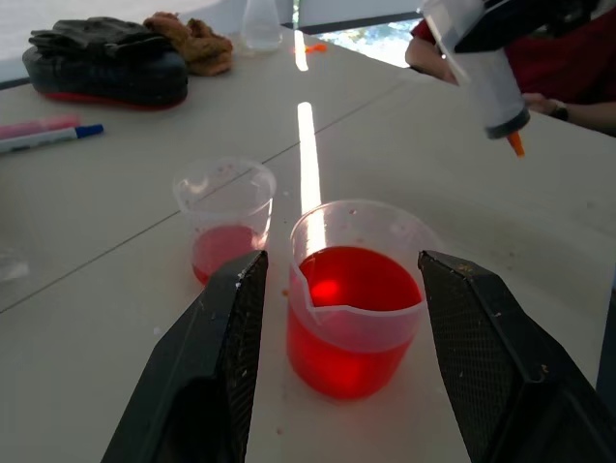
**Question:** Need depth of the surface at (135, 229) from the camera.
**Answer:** 36.3 cm

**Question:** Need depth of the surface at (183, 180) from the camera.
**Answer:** 29.5 cm

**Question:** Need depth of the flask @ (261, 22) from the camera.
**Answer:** 75.9 cm

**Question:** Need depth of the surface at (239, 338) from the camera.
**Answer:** 7.0 cm

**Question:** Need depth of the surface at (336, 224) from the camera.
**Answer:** 26.1 cm

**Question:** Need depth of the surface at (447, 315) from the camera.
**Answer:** 8.6 cm

